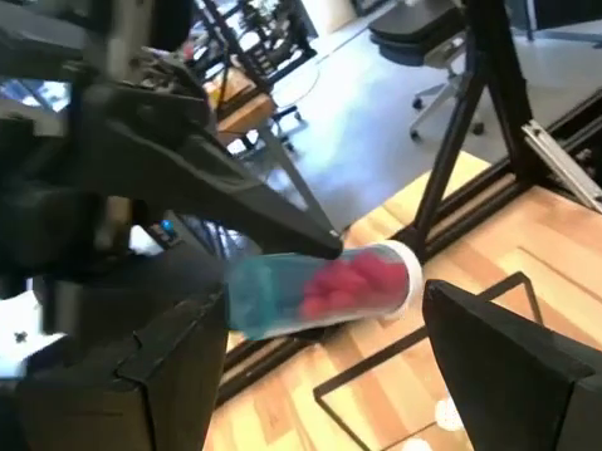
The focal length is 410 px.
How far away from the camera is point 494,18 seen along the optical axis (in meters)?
0.489

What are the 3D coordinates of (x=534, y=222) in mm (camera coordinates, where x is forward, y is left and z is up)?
(586, -332, 3)

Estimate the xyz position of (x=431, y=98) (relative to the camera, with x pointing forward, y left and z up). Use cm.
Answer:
(255.9, -81.1, 78.9)

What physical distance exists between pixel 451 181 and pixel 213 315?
0.712 meters

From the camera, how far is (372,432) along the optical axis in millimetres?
486

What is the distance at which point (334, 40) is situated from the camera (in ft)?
14.070

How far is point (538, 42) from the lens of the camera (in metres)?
2.503

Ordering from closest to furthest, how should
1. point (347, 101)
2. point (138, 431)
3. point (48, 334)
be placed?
point (138, 431), point (48, 334), point (347, 101)

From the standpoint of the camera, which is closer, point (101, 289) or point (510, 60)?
point (101, 289)

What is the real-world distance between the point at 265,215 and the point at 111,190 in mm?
46

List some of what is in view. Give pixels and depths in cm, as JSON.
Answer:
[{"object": "teal medicine bottle", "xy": [321, 288], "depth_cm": 11.4}]

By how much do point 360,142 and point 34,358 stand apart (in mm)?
2652

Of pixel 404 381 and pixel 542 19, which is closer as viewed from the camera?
pixel 404 381

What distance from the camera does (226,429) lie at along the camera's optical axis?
0.599 metres

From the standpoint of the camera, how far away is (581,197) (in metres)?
0.561

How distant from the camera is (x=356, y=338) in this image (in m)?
0.599

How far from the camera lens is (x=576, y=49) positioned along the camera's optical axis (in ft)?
7.390

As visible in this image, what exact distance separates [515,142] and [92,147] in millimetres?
612
